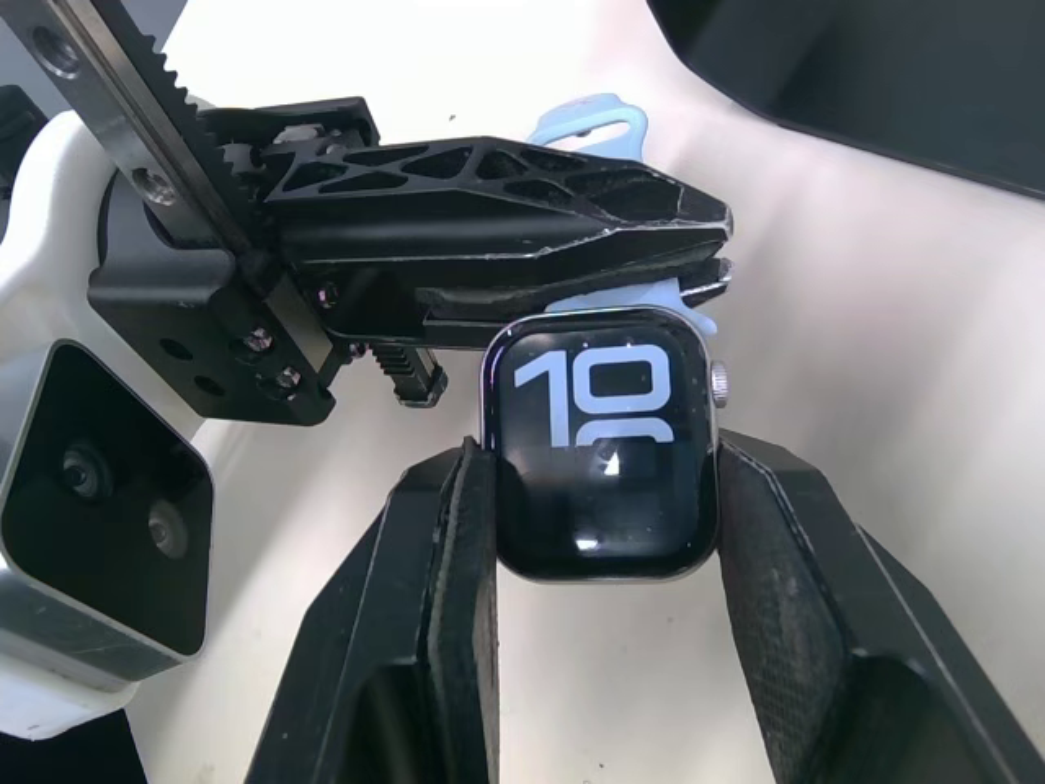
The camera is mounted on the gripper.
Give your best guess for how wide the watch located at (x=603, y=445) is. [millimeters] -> approx. 31 mm
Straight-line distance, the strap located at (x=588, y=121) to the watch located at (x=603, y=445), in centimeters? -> approx. 6.8 cm
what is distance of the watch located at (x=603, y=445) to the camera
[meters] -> approx. 0.090 m
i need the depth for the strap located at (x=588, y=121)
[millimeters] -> approx. 123 mm
